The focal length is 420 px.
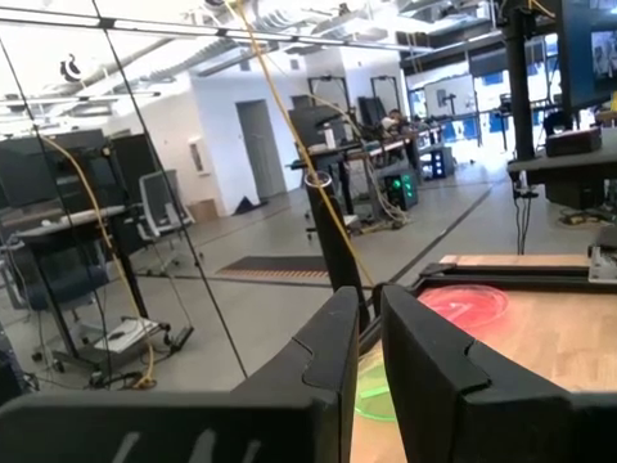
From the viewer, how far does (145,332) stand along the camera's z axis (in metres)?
3.095

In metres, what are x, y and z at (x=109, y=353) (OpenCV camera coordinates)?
(-1.329, 0.817, 2.867)

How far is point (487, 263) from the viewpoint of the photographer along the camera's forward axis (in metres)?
0.833

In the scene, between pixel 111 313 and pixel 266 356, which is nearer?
pixel 266 356

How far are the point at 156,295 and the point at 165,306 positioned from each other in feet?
1.561

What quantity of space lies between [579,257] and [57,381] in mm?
3268

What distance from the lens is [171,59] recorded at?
619.5 centimetres

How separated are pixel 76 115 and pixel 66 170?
3.316 meters

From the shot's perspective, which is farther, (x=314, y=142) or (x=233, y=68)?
(x=233, y=68)

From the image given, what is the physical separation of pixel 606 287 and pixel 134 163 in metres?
4.531

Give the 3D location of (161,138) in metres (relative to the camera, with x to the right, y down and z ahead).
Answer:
(-2.206, -1.405, 6.436)

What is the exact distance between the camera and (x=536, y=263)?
2.530 feet

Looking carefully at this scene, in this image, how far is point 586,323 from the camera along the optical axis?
22.14 inches

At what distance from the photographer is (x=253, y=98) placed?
6.694m

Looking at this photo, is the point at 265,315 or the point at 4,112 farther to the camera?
the point at 4,112

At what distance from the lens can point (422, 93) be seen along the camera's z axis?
5.730 meters

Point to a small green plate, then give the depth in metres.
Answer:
(370, 394), 0.527 metres

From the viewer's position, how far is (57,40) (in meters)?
5.313
